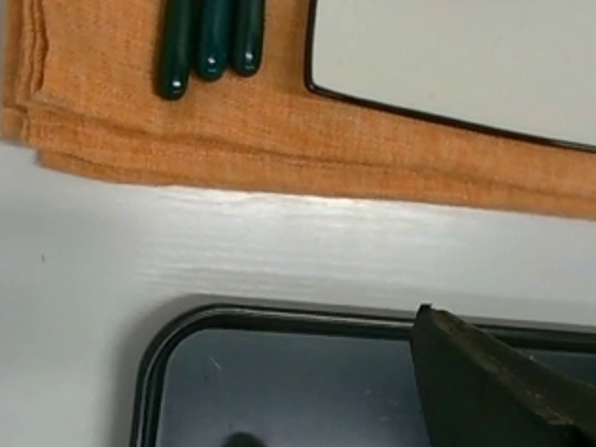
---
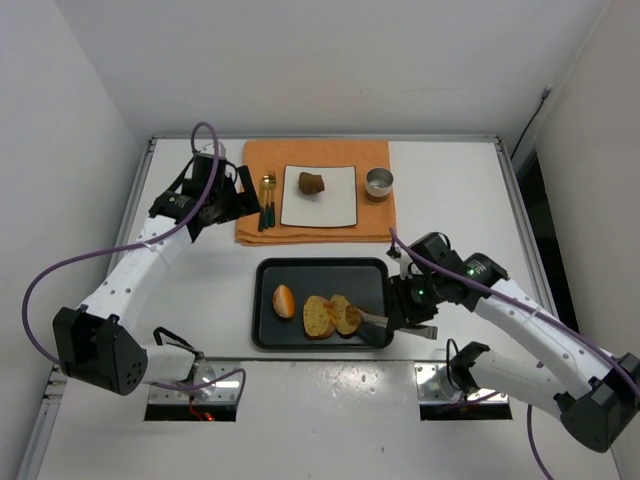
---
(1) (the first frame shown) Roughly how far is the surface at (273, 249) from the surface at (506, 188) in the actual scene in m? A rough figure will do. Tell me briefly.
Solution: Around 0.12 m.
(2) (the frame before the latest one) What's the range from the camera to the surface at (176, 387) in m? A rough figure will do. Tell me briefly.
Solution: It's roughly 0.35 m from the lens.
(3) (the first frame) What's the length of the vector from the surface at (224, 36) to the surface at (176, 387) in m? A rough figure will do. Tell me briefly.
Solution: ~0.16 m
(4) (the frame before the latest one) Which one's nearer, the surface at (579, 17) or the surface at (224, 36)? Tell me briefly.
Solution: The surface at (224, 36), I think.
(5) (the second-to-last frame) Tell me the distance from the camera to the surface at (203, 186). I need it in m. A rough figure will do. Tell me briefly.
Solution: It's roughly 0.34 m from the lens.
